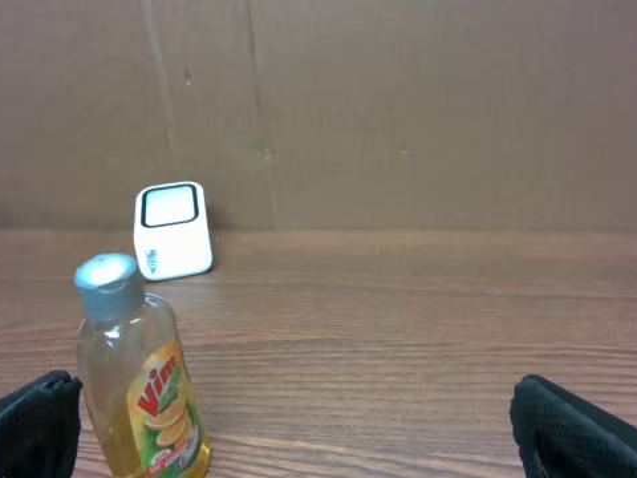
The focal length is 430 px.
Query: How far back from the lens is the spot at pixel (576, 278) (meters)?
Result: approximately 0.482 m
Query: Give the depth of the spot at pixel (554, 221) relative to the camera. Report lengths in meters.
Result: approximately 0.589 m
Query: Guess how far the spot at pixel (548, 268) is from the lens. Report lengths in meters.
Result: approximately 0.504 m
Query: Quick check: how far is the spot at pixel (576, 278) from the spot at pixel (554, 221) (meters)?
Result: approximately 0.131 m
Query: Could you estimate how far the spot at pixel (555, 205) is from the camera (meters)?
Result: approximately 0.579 m
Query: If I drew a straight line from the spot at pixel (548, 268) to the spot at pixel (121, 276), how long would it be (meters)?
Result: approximately 0.466 m
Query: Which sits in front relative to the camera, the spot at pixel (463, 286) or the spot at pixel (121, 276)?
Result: the spot at pixel (121, 276)
